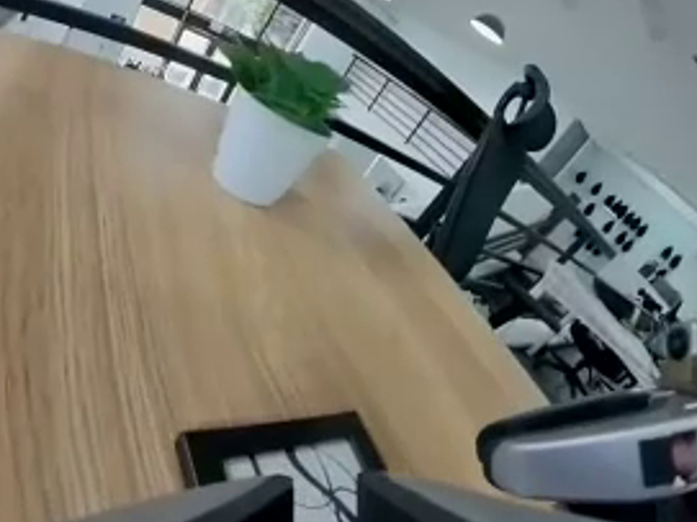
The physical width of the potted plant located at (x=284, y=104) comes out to 96 mm.
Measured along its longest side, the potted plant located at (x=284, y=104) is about 147 mm.
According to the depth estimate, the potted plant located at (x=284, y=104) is 326 mm from the camera.
